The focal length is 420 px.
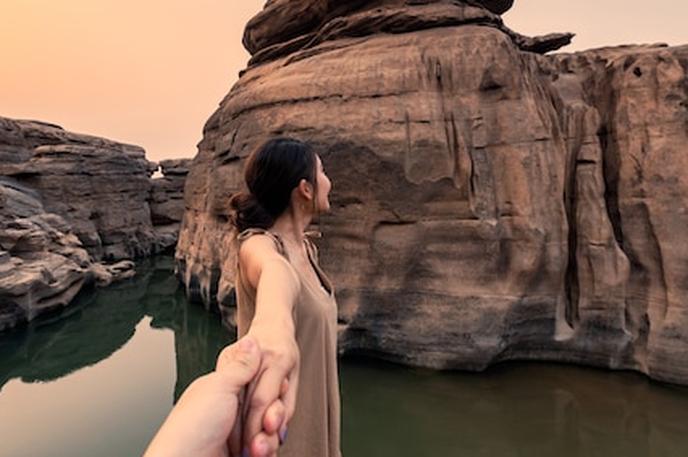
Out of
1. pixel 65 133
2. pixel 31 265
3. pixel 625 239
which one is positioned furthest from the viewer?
pixel 65 133

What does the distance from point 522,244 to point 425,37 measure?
3.84 meters

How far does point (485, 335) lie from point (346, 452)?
293 centimetres

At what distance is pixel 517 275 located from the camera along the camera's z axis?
22.2ft

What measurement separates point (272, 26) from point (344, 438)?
906 cm

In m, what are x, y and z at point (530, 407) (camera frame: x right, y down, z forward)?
(2.29, 2.20, 5.72)

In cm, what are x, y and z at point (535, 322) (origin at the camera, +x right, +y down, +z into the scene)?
(292, 141, 699)

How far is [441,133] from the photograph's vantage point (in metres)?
6.77

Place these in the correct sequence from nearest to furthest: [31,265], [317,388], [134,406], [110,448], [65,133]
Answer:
[317,388] < [110,448] < [134,406] < [31,265] < [65,133]

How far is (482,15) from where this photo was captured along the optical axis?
761 centimetres

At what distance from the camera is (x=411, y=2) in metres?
8.03

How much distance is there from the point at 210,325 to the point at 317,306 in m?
8.51

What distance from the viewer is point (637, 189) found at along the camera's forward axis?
6973mm

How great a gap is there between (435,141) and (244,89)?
16.0 feet

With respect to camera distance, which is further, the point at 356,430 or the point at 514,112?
the point at 514,112

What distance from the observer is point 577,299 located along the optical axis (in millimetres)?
7195

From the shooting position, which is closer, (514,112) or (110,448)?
(110,448)

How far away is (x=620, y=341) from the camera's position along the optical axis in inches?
268

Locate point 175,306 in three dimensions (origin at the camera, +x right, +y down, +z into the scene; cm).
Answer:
(-461, 207, 1124)

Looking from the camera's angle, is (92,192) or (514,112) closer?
(514,112)

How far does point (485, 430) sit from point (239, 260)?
4730mm

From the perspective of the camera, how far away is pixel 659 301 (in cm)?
678

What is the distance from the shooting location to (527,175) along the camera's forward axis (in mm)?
6764
